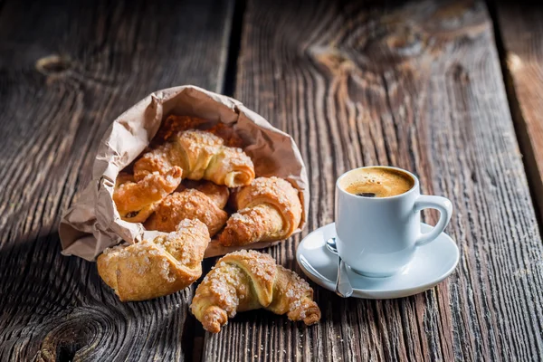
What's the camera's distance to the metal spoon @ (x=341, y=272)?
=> 76.8 cm
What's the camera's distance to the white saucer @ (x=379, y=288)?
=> 75.6 cm
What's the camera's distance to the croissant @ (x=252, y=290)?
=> 74.4 cm
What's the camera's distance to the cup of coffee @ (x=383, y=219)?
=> 74.5 cm
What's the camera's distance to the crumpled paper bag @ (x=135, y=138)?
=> 84.4 cm
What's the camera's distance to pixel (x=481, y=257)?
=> 81.9 cm
